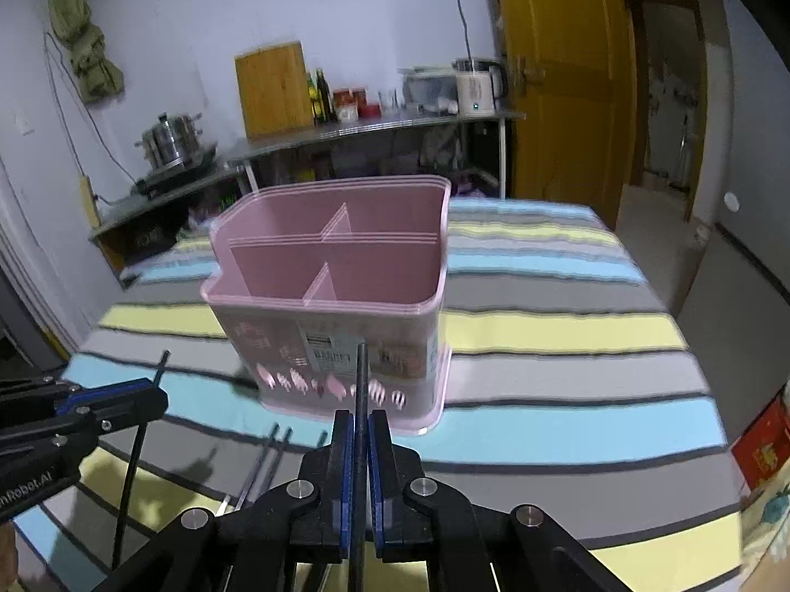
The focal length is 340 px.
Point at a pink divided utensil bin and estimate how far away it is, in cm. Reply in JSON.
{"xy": [332, 265], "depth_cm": 20.2}
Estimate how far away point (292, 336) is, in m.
0.19
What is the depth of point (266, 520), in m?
0.06
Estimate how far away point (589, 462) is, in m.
0.17
